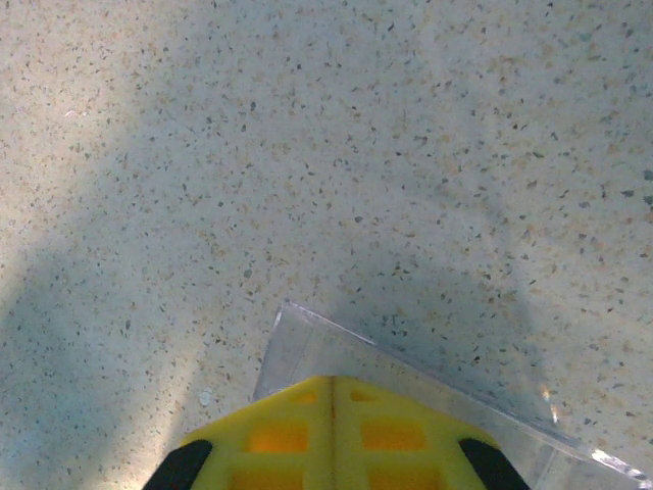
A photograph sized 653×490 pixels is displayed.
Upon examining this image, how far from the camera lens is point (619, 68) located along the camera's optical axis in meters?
0.146

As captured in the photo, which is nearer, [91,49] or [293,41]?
[293,41]

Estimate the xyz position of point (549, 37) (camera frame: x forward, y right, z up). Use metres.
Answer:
(0.154, 0.086, 0.082)

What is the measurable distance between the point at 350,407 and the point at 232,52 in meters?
0.192

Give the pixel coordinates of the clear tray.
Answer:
(306, 352)

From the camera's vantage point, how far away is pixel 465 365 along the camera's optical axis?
16.4cm

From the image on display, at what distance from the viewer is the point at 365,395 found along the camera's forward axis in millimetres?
80

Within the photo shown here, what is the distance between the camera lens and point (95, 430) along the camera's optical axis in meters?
0.237

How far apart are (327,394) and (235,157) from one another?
6.01 inches

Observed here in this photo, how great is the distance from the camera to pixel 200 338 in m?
0.211

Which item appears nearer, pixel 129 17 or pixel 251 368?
pixel 251 368

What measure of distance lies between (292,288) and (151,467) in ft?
0.443

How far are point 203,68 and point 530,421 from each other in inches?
8.86

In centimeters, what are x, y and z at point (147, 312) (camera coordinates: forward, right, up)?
(22.3, -10.1, -3.6)

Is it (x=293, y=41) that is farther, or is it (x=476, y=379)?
(x=293, y=41)

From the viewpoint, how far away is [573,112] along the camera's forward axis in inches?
5.93

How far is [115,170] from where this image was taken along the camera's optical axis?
0.761 feet

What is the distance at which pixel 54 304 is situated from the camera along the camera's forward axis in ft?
0.820
